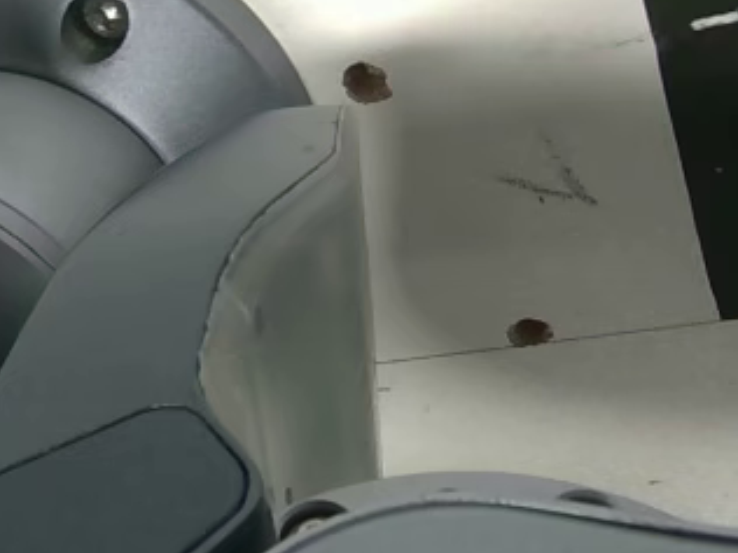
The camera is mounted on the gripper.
Input: Is it the spot at pixel (78,491) or the spot at pixel (171,33) that's closer to the camera?
Output: the spot at pixel (78,491)
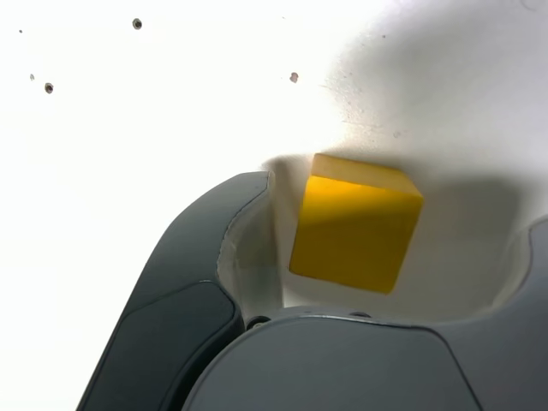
Input: Is it the spot at pixel (94,49) or the spot at pixel (361,243) that's closer to the camera?
Output: the spot at pixel (361,243)
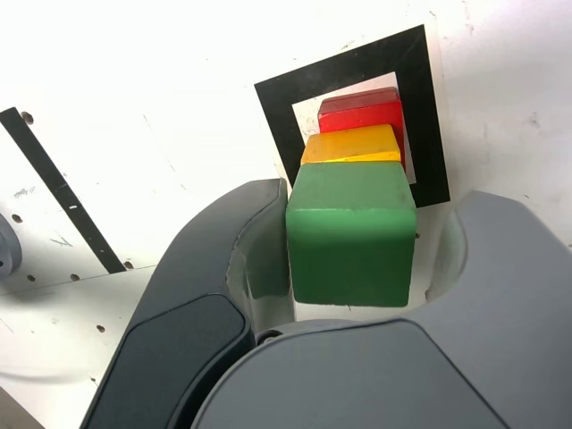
Input: Is it the spot at pixel (136,88) or the spot at pixel (179,307) that's closer to the camera?
Output: the spot at pixel (179,307)
